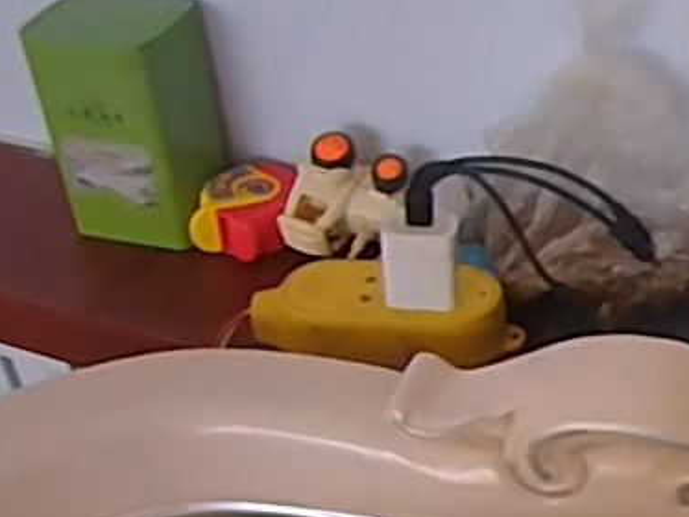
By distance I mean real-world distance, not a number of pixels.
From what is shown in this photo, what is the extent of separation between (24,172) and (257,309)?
376 millimetres

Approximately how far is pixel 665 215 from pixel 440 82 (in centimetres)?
19.1

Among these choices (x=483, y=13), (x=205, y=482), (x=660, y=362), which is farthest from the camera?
(x=483, y=13)

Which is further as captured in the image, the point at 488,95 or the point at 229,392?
the point at 488,95

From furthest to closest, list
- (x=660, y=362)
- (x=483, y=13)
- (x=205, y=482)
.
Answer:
(x=483, y=13), (x=205, y=482), (x=660, y=362)

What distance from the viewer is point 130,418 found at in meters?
0.547

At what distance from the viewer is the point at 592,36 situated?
1.687 feet

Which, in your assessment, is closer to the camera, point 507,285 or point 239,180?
point 507,285

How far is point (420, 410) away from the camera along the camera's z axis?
48.1cm

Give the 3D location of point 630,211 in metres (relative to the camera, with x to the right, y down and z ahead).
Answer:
(0.143, -0.024, 0.538)

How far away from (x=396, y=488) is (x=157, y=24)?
31.6cm

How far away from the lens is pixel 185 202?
68.6 centimetres

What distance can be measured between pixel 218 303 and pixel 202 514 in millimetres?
169

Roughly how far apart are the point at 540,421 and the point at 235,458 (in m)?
0.156

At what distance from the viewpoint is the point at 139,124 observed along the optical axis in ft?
2.124

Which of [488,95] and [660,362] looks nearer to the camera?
[660,362]

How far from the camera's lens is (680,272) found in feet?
1.797

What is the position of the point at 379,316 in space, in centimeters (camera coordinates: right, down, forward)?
(1.9, 3.1, 57.6)

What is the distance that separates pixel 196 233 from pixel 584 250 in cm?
24.7

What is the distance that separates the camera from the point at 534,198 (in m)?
0.582

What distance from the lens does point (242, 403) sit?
1.777ft

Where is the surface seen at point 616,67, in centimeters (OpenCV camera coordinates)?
(13.1, -9.2, 52.2)

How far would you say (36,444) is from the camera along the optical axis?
53.2 centimetres
